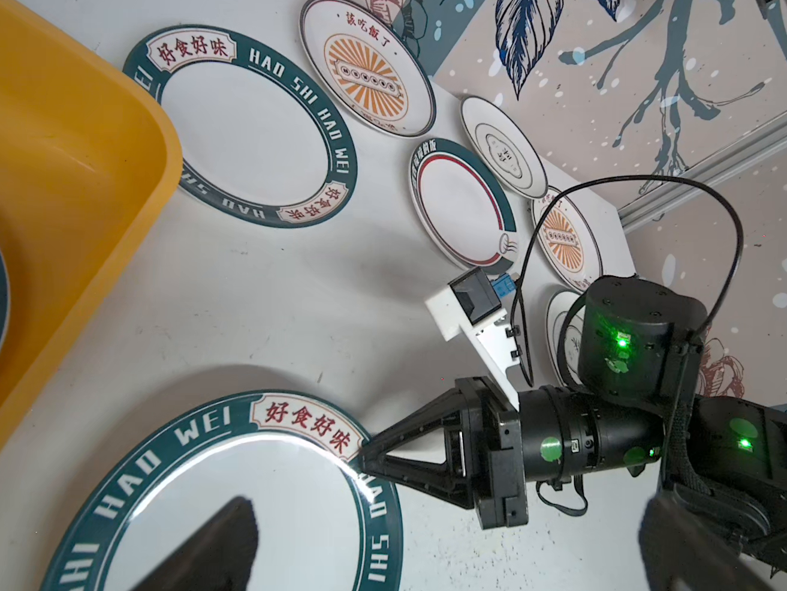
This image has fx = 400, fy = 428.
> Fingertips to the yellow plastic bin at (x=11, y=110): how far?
approximately 32 cm
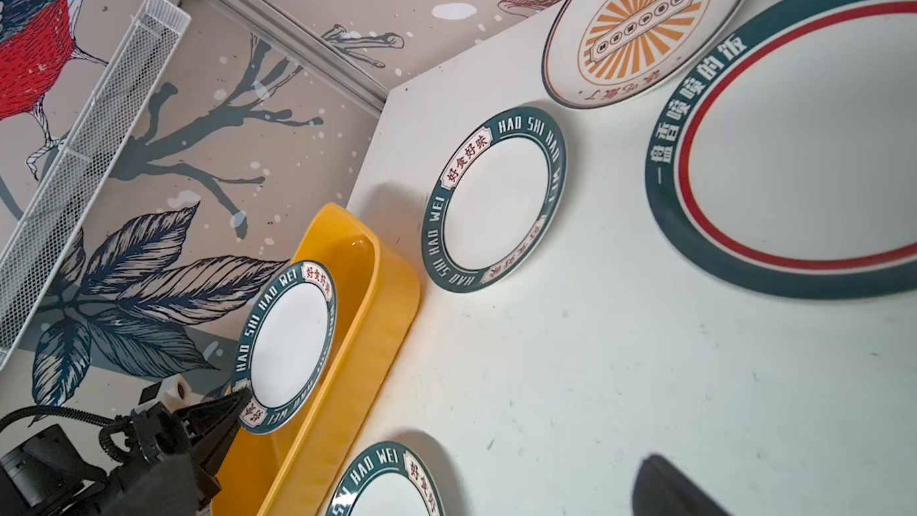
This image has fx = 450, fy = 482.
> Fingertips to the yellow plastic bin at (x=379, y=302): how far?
approximately 33 cm
